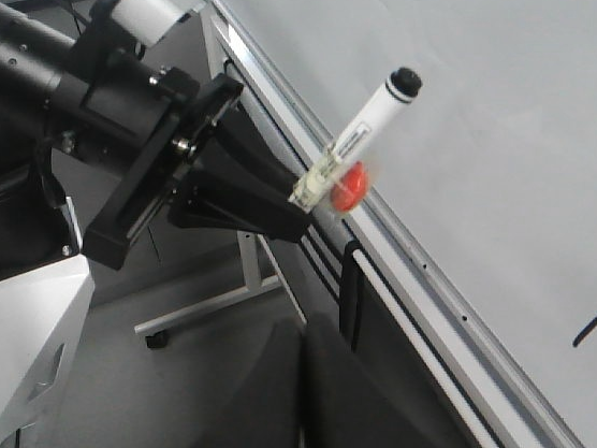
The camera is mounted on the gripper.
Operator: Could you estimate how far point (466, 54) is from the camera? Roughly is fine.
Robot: 26cm
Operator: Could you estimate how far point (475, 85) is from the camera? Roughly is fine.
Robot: 26cm
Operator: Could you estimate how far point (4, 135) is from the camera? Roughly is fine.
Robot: 39cm
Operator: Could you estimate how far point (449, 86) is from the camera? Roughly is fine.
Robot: 28cm
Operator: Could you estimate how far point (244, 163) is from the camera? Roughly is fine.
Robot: 29cm
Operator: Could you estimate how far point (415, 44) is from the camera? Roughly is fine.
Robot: 30cm
